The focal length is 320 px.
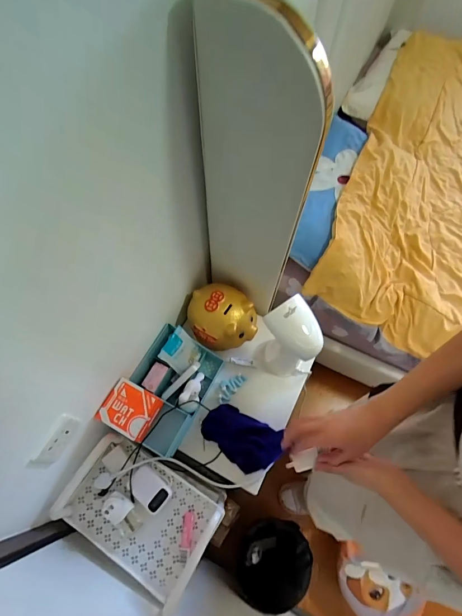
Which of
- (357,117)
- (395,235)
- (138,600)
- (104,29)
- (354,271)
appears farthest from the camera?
(357,117)

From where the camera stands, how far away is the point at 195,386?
830 millimetres

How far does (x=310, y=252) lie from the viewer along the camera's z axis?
3.224ft

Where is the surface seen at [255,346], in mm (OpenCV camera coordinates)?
(72, 113, 949)

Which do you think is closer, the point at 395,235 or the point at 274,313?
the point at 274,313

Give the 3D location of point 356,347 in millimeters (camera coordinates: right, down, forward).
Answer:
(443, 141, 1133)

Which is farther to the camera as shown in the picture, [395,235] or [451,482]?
[395,235]

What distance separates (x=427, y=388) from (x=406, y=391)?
2.6cm

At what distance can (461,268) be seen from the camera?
1026 mm

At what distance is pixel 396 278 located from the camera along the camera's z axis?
1.04 m

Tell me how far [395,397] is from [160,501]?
0.56 metres

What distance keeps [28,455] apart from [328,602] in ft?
3.57

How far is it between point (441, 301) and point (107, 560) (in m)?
1.11

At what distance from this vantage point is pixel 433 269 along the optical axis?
1.01 metres

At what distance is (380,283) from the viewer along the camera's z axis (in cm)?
99.2

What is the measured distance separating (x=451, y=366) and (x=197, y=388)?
0.57m

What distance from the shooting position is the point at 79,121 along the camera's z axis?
54.3cm

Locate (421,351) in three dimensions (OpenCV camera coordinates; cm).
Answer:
(56.7, 12.9, 95.7)

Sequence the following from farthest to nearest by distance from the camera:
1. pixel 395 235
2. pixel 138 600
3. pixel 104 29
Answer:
pixel 395 235 → pixel 138 600 → pixel 104 29

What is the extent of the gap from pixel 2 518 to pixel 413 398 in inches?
29.80

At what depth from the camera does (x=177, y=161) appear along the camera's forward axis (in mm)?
596

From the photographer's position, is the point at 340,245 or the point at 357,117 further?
the point at 357,117

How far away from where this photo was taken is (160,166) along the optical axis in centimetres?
59.6
